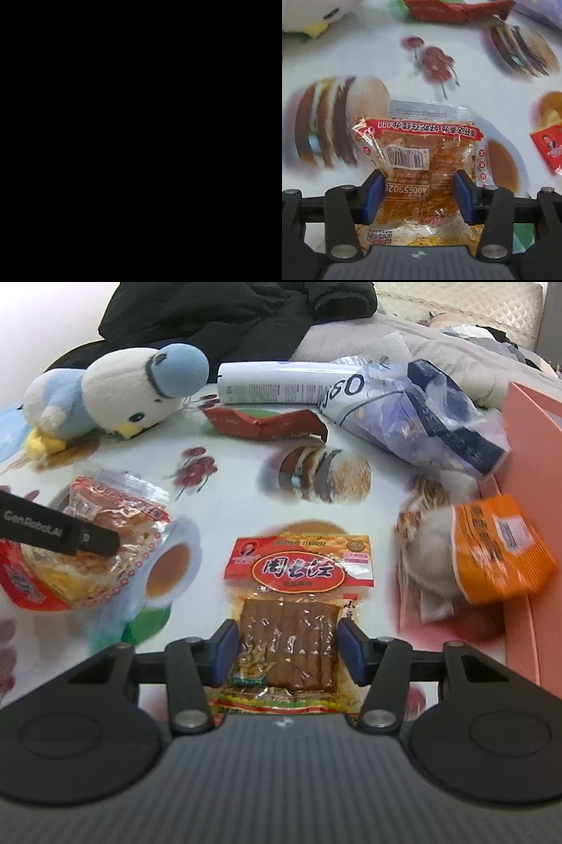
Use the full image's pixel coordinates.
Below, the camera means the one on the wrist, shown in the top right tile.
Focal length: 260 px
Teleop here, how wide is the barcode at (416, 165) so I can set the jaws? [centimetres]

around 1.2 centimetres

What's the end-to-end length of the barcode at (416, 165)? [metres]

around 0.025 metres

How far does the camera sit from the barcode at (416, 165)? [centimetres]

around 13.7 centimetres

